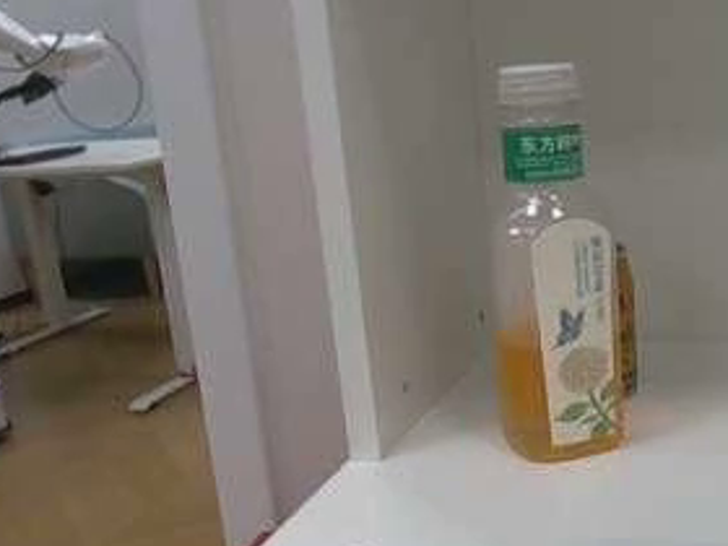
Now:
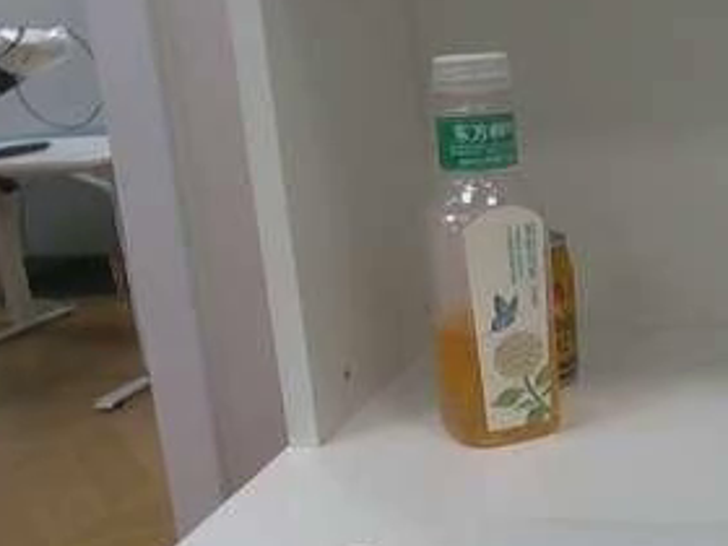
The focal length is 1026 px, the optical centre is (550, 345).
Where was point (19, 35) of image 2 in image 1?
[57, 40]
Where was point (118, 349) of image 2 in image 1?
[151, 351]
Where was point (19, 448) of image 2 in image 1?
[56, 449]
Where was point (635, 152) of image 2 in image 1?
[692, 161]
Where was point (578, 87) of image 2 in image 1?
[634, 95]
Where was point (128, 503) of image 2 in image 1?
[164, 505]
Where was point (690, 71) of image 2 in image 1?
out of view
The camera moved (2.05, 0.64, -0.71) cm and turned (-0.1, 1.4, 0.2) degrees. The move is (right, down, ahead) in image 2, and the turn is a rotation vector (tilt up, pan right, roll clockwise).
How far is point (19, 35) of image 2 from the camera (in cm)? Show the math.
Same point in image 1: (57, 40)
Lens distortion: small
Without the rotation = (57, 40) rotated by (0.1, -1.4, -0.2) degrees = (24, 36)
Parallax in x = 24 − 19 = 5 px, too small to triangulate
Depth ≈ 272.9 cm
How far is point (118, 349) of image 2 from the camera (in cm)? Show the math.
Same point in image 1: (151, 351)
Lens distortion: small
Without the rotation = (151, 351) rotated by (0.1, -1.4, -0.2) degrees = (122, 351)
Parallax in x = 122 − 118 = 4 px, too small to triangulate
Depth ≈ 360.5 cm
